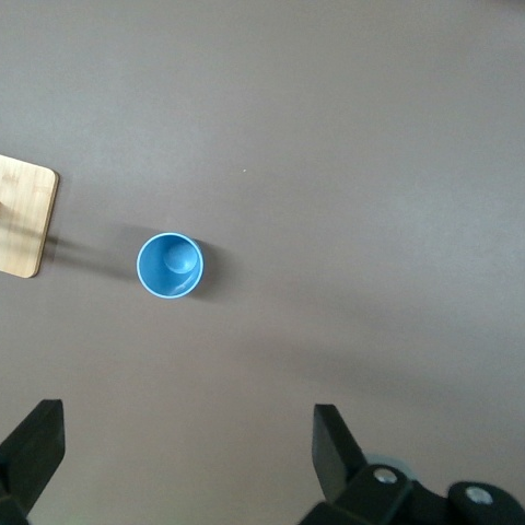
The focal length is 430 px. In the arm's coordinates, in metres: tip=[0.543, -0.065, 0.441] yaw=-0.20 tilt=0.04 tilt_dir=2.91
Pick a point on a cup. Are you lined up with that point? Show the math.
Cup: pixel (170, 267)
Spot straight below the gripper: (220, 283)
Offset right in the picture ≈ -0.071 m
Offset up in the picture ≈ 0.025 m
Picture right, in the arm's axes = (cos(yaw), sin(yaw)) = (cos(-0.20), sin(-0.20)) = (0.980, -0.199)
Picture up, in the arm's axes = (-sin(yaw), cos(yaw)) = (0.199, 0.980)
Move = offset right × picture right + offset up × picture up = -0.071 × (0.980, -0.199) + 0.025 × (0.199, 0.980) = (-0.065, 0.039) m
Target = tip + move = (0.543, -0.065) + (-0.065, 0.039) = (0.478, -0.026) m
Length of the move = √((-0.065)² + 0.039²) = 0.076 m
Lined up (within 0.02 m)? 0.076 ≥ 0.02, so no
